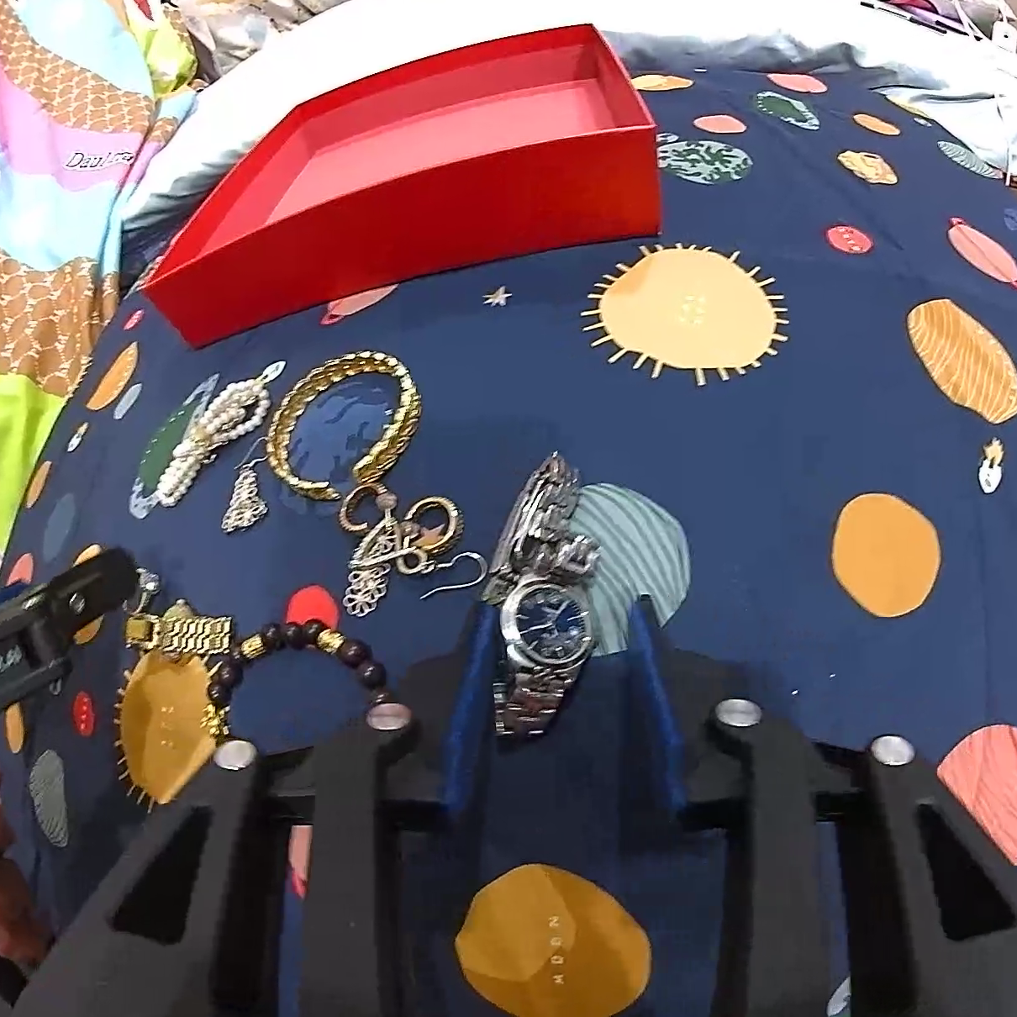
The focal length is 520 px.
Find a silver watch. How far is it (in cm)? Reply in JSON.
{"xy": [544, 563], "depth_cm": 12.6}
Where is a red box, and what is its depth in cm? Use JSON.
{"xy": [455, 184], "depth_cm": 16.1}
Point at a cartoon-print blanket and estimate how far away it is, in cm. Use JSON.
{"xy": [880, 465], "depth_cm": 13.2}
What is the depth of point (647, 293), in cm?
17.5
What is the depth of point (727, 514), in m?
0.13
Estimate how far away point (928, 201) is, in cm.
19.0
